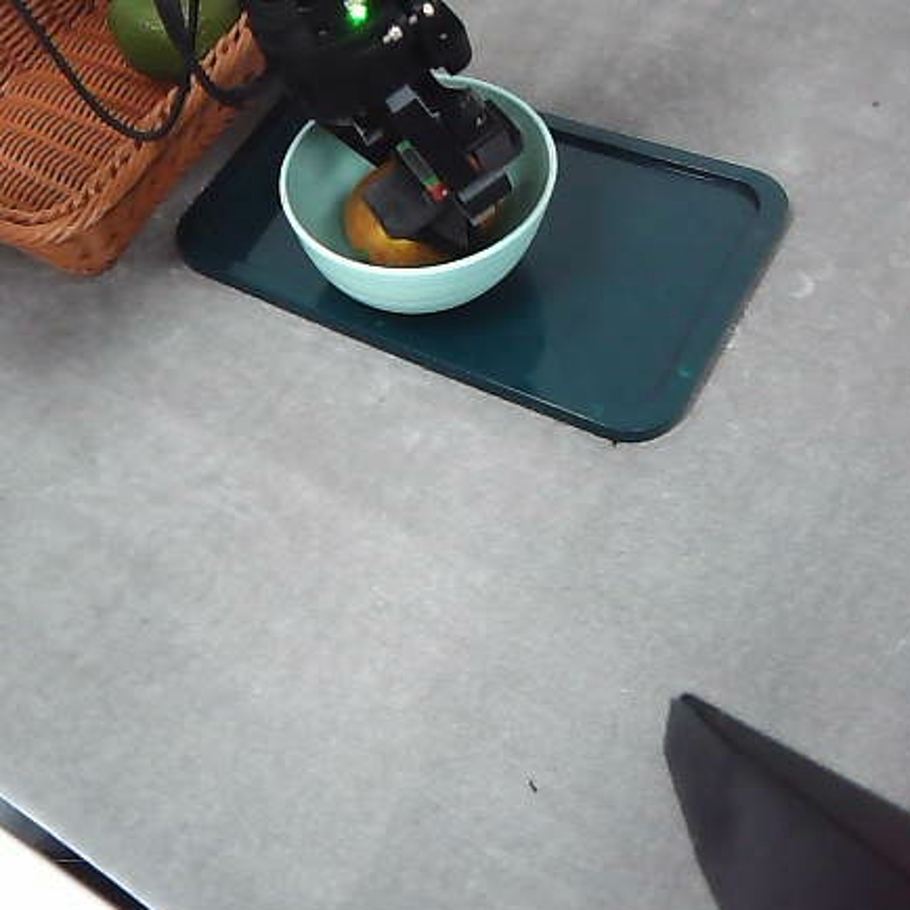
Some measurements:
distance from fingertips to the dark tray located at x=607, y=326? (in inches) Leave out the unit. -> 13.7
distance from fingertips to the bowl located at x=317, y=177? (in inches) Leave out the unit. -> 14.3
